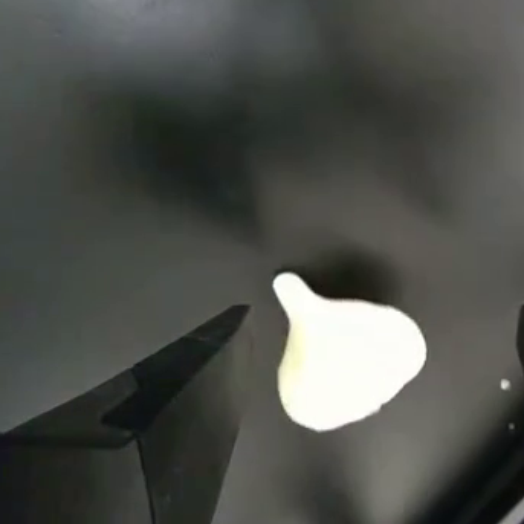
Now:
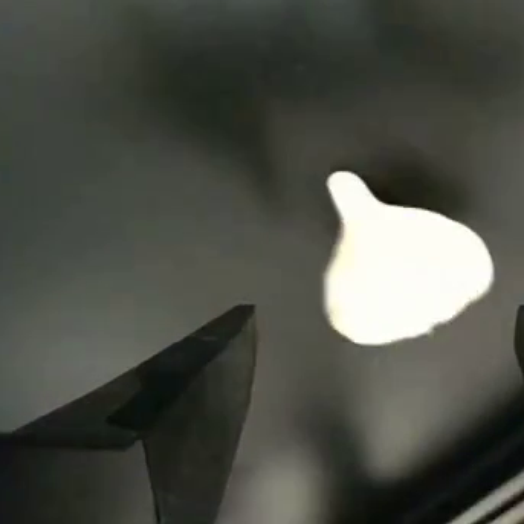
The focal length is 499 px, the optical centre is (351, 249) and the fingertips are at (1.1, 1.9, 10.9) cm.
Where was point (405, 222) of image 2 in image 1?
[344, 316]
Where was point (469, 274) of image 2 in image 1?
[403, 356]
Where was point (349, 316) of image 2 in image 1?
[302, 406]
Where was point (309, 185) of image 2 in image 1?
[260, 282]
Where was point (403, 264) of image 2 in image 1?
[344, 354]
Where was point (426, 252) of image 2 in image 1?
[363, 341]
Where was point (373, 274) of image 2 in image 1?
[320, 366]
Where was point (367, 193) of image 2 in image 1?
[308, 292]
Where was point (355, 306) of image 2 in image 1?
[308, 396]
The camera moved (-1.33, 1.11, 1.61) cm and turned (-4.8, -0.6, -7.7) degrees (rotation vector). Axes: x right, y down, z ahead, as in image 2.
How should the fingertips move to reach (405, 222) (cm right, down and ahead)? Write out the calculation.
In image 1: (344, 316)
Lens distortion: small
With the camera's turn undone = (344, 316) rotated by (4.8, 0.6, 7.7) degrees = (343, 273)
Shift in x = 343 - 405 = -62 px
Pixels from centre = 343 - 351 = -8 px
Depth = (focal length * move right - pixels from centre * move ahead) / shift = (499 * (-1.33) - (-8) * 1.61) / (-62) = (-663.67 - (-12.88)) / (-62) = -650.79 / (-62) = 10.5 cm
Right of the camera = (x - centre x) * depth / focal length = (405 - 351) * 10.5 / 499 = 1.1 cm
Down from the camera = (y - centre y) * depth / focal length = (222 - 249) * 10.5 / 499 = -0.6 cm
From the fingertips = (right, down, depth) - fingertips = (1.1, -0.6, 10.5) - (1.1, 1.9, 10.9) = (0.0, -2.5, -0.4) cm
If I closed now, would that point be between the fingertips? no
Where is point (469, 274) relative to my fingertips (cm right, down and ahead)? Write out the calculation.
In image 1: (403, 356)
Lens distortion: small
With the camera's turn undone = (403, 356) rotated by (4.8, 0.6, 7.7) degrees = (396, 319)
Shift in x = 396 - 469 = -73 px
Pixels from centre = 396 - 351 = 45 px
Depth = (focal length * move right - pixels from centre * move ahead) / shift = (499 * (-1.33) - 45 * 1.61) / (-73) = (-663.67 - 72.45) / (-73) = -736.12 / (-73) = 10.1 cm
Right of the camera = (x - centre x) * depth / focal length = (469 - 351) * 10.1 / 499 = 2.4 cm
Down from the camera = (y - centre y) * depth / focal length = (274 - 249) * 10.1 / 499 = 0.5 cm
From the fingertips = (right, down, depth) - fingertips = (2.4, 0.5, 10.1) - (1.1, 1.9, 10.9) = (1.3, -1.4, -0.8) cm
If I closed now, would that point be between the fingertips? maybe
